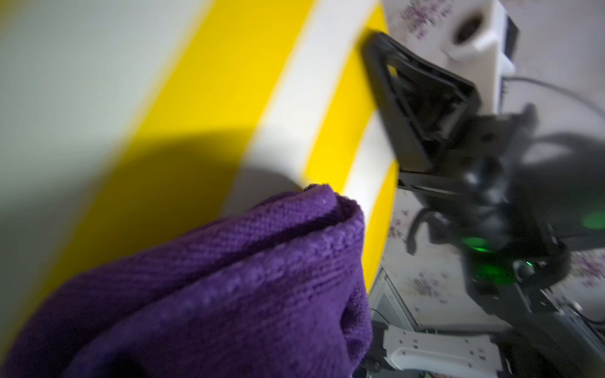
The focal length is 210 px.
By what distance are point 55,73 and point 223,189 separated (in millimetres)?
44

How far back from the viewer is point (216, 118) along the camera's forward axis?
66mm

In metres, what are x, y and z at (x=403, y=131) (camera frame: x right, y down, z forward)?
(0.057, -0.030, 0.121)

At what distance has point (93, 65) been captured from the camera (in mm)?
49

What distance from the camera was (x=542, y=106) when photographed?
1.517ft

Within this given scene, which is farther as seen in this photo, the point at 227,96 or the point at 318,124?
the point at 318,124

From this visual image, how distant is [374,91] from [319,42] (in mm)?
42

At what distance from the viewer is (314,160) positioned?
9.7 centimetres

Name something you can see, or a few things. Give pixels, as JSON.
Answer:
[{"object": "purple cloth", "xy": [229, 279]}]

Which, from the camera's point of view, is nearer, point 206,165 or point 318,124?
point 206,165

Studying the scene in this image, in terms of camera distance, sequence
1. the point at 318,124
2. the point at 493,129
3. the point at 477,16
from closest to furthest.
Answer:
the point at 318,124 < the point at 493,129 < the point at 477,16

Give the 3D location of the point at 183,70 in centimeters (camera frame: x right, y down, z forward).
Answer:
(-3.4, -3.1, 5.9)

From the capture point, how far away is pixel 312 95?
3.67 inches

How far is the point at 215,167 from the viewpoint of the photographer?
6.6 cm

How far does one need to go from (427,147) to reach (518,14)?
578mm

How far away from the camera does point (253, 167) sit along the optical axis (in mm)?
76

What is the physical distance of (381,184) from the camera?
0.136m

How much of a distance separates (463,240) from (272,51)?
0.621 feet
